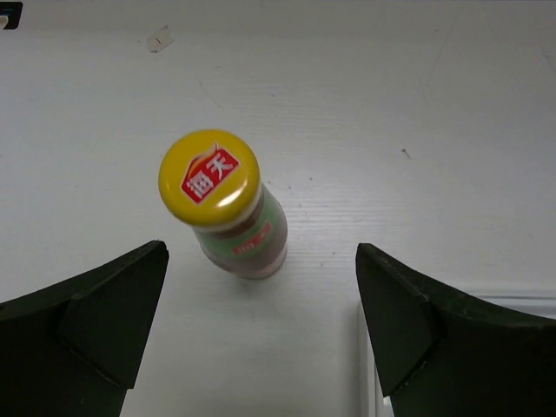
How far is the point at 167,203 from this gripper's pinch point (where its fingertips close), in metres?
0.053

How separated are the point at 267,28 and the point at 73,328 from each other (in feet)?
1.123

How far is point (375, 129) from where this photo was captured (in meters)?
0.314

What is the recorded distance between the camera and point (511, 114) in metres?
0.313

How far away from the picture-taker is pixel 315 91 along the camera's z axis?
1.069ft

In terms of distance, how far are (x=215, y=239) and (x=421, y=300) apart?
0.080 metres

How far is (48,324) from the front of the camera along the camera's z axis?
7.4cm

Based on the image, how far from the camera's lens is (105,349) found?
99 millimetres

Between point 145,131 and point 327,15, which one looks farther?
point 327,15

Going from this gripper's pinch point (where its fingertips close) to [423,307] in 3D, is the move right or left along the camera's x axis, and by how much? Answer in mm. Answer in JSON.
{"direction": "right", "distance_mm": 42}

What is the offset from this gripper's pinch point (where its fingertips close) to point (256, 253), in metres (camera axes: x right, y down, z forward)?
(-0.002, 0.003, 0.015)

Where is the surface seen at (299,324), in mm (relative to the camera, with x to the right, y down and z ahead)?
(23, 91, 276)

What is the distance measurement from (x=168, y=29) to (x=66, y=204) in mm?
203

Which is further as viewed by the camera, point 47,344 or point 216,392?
point 216,392

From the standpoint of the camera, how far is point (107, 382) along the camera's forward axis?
100 mm

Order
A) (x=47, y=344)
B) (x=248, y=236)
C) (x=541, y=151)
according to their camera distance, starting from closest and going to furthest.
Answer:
1. (x=47, y=344)
2. (x=248, y=236)
3. (x=541, y=151)

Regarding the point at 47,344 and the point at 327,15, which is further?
the point at 327,15

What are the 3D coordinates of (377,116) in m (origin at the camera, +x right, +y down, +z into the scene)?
(0.099, -0.089, 0.317)

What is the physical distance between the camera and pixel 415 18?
0.342m

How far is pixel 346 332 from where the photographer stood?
0.273 metres

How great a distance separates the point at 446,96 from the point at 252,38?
198mm

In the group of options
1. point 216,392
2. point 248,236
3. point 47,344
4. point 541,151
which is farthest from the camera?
point 541,151

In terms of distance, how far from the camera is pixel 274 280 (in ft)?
0.935

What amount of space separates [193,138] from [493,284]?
0.280 metres

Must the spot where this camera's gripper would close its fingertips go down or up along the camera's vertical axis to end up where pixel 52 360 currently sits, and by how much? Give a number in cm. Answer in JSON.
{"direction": "down", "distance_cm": 1.7}

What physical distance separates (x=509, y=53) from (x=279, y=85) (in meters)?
0.227

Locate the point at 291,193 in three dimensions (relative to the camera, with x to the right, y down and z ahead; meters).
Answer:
(0.018, -0.016, 0.303)
